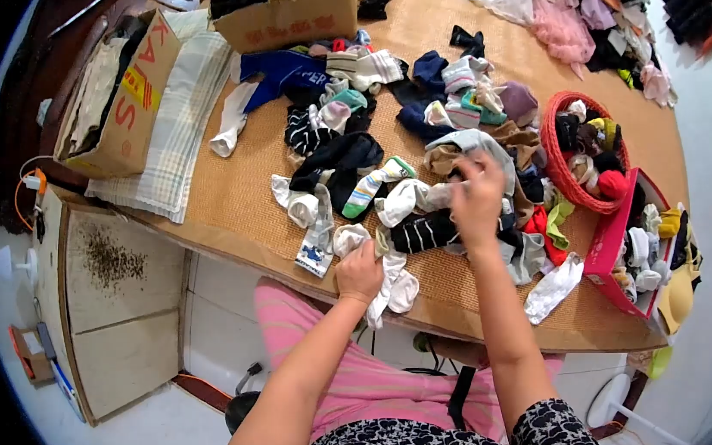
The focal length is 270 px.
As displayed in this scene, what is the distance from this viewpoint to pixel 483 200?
35.6cm

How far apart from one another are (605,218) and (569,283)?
23.2cm

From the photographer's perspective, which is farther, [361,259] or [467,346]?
[467,346]

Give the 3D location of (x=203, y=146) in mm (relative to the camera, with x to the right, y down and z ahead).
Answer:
(-380, -181, 558)

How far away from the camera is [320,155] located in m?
0.489

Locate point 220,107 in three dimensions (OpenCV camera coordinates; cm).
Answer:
(-35.7, -28.9, 57.6)

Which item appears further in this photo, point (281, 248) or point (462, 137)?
point (281, 248)

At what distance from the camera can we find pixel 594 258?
404mm

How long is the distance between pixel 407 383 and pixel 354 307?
190 millimetres

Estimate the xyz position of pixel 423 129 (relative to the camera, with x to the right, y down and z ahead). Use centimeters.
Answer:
(13.0, -18.2, 48.6)

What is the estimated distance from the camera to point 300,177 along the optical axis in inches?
19.44

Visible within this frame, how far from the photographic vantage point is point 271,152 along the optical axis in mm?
536

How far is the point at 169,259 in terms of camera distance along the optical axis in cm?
82.5

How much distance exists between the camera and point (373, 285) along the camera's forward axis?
0.470 metres

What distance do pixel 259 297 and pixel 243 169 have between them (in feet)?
0.902

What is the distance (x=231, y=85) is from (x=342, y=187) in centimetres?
44.2

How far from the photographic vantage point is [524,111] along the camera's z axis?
45.7cm

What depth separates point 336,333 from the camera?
15.13 inches

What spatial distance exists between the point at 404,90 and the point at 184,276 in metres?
1.111

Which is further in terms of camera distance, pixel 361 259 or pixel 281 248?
pixel 281 248

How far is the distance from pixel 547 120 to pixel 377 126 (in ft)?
1.193
